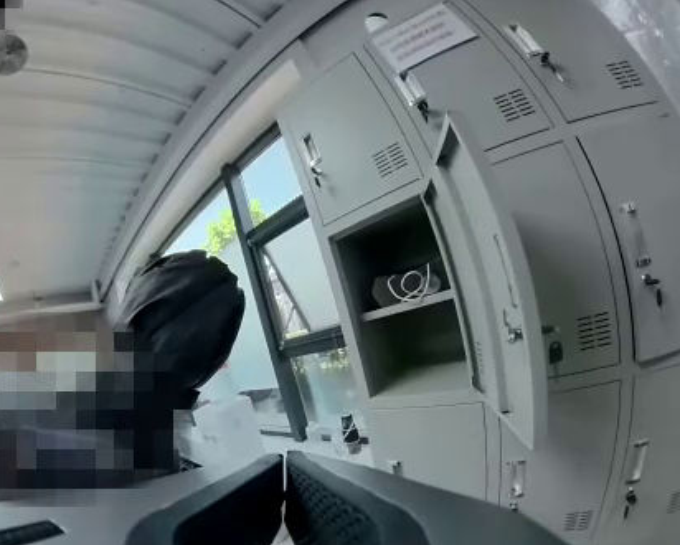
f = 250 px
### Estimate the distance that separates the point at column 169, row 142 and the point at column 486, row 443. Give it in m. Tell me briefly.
About 2.45 m, straight-line.

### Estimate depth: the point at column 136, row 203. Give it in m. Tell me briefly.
About 1.94 m from the camera.

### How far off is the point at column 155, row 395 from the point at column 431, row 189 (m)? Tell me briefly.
My estimate is 0.53 m.

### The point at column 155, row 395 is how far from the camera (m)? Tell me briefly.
The camera is 0.12 m from the point at column 155, row 395.

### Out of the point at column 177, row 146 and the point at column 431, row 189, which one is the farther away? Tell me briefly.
The point at column 177, row 146 is the more distant one.

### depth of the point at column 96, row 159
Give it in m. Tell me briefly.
1.35 m, roughly.

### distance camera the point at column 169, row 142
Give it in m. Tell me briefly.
Roughly 1.63 m from the viewpoint.

